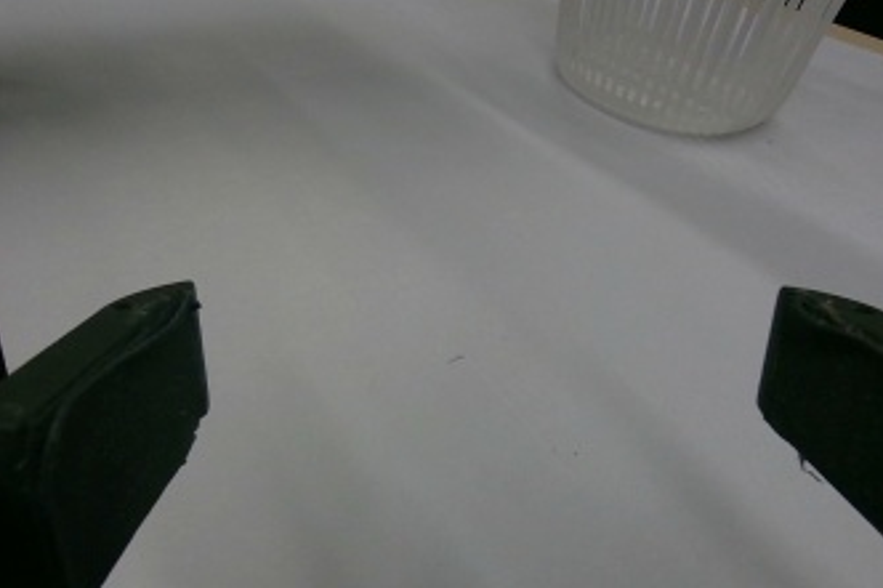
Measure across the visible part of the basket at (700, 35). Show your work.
True size ≈ 12.3 cm
Opposite edges: (557, 43), (817, 43)
Size in the image = 817 - 557 = 260 px
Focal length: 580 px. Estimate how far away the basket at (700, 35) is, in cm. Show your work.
Distance from the camera = focal length * true size / size in the image = 580 * 12.3 / 260 = 27.4 cm
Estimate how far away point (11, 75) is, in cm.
32.4
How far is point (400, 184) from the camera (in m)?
0.259
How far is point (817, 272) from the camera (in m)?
0.226
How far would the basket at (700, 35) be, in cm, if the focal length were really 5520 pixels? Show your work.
Distance from the camera = focal length * true size / size in the image = 5520 * 12.3 / 260 = 261.1 cm
